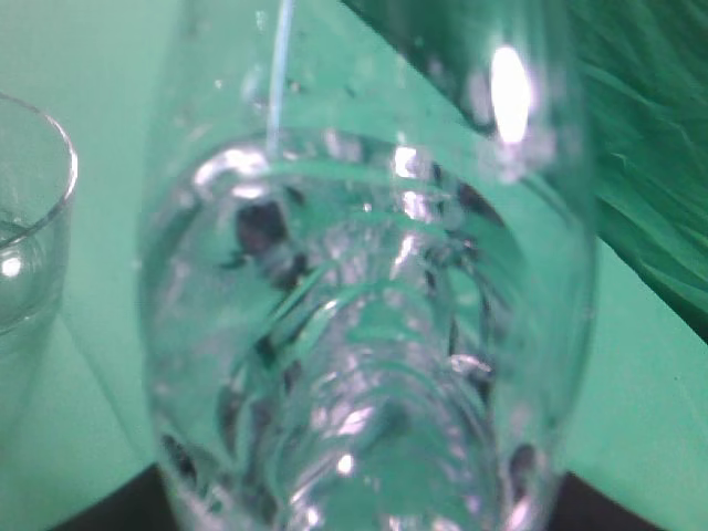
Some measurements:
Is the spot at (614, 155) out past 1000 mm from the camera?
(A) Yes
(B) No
B

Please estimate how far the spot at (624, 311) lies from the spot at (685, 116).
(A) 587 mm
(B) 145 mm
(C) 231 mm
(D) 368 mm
B

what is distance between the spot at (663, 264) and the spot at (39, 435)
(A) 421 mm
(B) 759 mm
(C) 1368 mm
A

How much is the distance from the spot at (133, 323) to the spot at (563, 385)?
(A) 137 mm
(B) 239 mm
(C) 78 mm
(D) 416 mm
B

